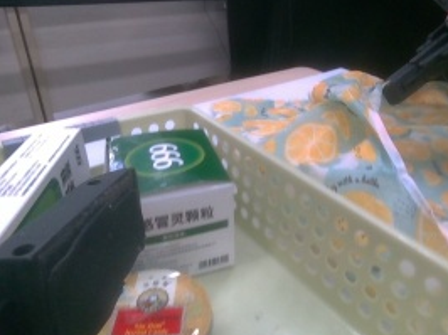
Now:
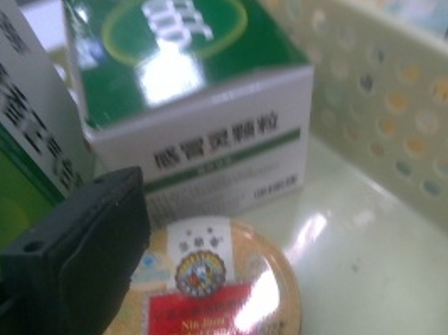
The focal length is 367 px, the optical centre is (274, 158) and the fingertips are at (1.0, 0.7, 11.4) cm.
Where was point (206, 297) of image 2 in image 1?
[153, 312]
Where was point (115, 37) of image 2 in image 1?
[131, 161]
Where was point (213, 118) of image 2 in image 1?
[175, 205]
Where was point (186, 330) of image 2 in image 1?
[136, 329]
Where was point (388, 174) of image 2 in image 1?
[290, 260]
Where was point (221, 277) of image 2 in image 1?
[165, 303]
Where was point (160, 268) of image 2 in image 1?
[129, 295]
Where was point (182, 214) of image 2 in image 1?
[149, 267]
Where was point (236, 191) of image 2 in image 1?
[186, 258]
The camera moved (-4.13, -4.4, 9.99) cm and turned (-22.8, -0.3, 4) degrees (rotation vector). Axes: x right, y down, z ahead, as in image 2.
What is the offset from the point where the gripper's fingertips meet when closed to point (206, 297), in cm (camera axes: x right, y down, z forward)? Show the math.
Same point in image 1: (153, 312)
Lens distortion: small
Without the rotation = (153, 312) rotated by (22.8, 0.3, -4) degrees = (170, 165)
Disparity in y = 165 - 297 = -132 px
Pixels from centre = 165 - 158 = 7 px
Depth = (focal length · move down - pixels from centre · move ahead) / disparity = (367 · (-4.4) - 7 · 9.99) / (-132) = (-1614.8 - 69.93) / (-132) = -1684.73 / (-132) = 12.8 cm
Right of the camera = (x - centre x) · depth / focal length = (206 - 274) · 12.8 / 367 = -2.4 cm
Down from the camera = (y - centre y) · depth / focal length = (297 - 158) · 12.8 / 367 = 4.8 cm
From the fingertips = (right, down, depth) - fingertips = (-2.4, 4.8, 12.8) - (1.0, 0.7, 11.4) = (-3.4, 4.1, 1.4) cm
Between the fingers? no
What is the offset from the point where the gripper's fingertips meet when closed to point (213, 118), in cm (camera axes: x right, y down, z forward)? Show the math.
Same point in image 1: (175, 205)
Lens distortion: small
Without the rotation = (175, 205) rotated by (22.8, 0.3, -4) degrees = (173, 63)
Disparity in y = 63 - 118 = -55 px
Pixels from centre = 63 - 158 = -95 px
Depth = (focal length · move down - pixels from centre · move ahead) / disparity = (367 · (-4.4) - (-95) · 9.99) / (-55) = (-1614.8 - (-949.05)) / (-55) = -665.75 / (-55) = 12.1 cm
Right of the camera = (x - centre x) · depth / focal length = (213 - 274) · 12.1 / 367 = -2.0 cm
Down from the camera = (y - centre y) · depth / focal length = (118 - 158) · 12.1 / 367 = -1.3 cm
From the fingertips = (right, down, depth) - fingertips = (-2.0, -1.3, 12.1) - (1.0, 0.7, 11.4) = (-3.0, -2.0, 0.7) cm
Between the fingers? maybe
